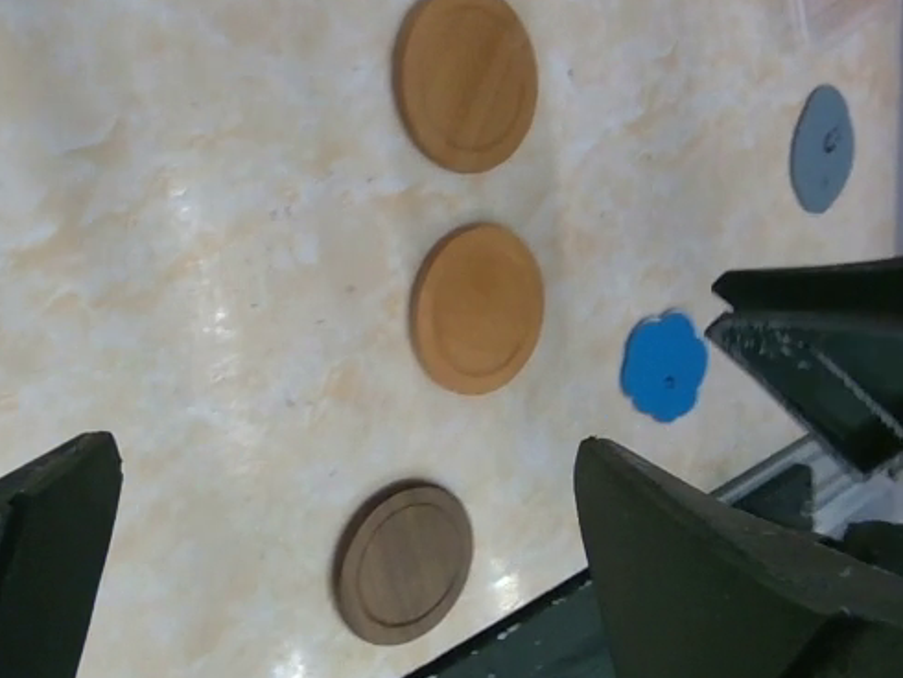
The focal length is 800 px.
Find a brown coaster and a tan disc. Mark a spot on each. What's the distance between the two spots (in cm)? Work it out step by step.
Brown coaster: at (467, 78), depth ≈ 39.5 cm
Tan disc: at (476, 304), depth ≈ 42.3 cm
Gap across the image ≈ 11.1 cm
Depth gap = 42.3 − 39.5 = 2.8 cm
Straight-line distance = √(gap across the image² + depth gap²) = √(11.1² + 2.8²) = 11.4 cm
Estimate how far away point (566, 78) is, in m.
0.437
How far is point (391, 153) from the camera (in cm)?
38.5
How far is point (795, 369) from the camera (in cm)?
30.6
